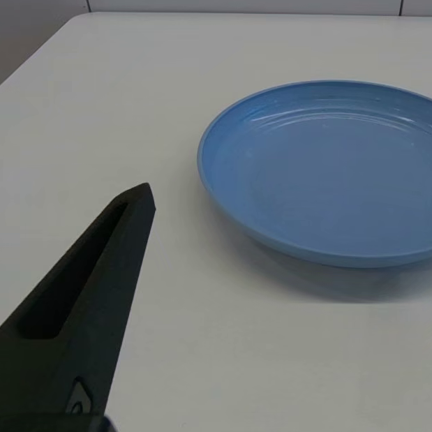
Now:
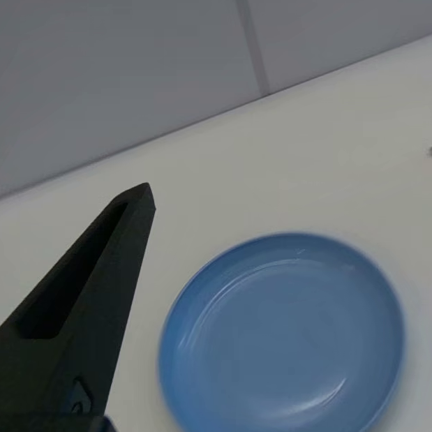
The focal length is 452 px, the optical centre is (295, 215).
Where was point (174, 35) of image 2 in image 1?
out of view
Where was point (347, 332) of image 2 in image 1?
[425, 192]
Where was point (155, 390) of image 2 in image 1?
[184, 176]
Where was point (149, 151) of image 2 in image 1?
[262, 20]
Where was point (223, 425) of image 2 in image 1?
[247, 218]
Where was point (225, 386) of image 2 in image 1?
[264, 191]
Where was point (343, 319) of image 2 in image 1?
[424, 180]
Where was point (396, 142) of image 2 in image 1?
out of view
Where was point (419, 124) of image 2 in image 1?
out of view
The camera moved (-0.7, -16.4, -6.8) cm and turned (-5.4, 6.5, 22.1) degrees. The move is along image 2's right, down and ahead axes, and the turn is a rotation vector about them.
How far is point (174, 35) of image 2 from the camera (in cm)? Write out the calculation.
Same point in image 1: out of view, so can't triangulate
Estimated depth ~ 53.3 cm
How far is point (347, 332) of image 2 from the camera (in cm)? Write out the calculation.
Same point in image 1: (425, 192)
Lens distortion: small
Corrected for the turn = (425, 192) rotated by (5.4, -6.5, -22.1) degrees = (348, 114)
Disparity in y = 114 - 332 = -218 px
Pixels from centre = 114 - 215 = -101 px
Depth = (focal length * move down - pixels from centre * move ahead) / disparity = (452 * (-16.4) - (-101) * (-6.8)) / (-218) = (-7412.8 - 686.8) / (-218) = -8099.6 / (-218) = 37.2 cm
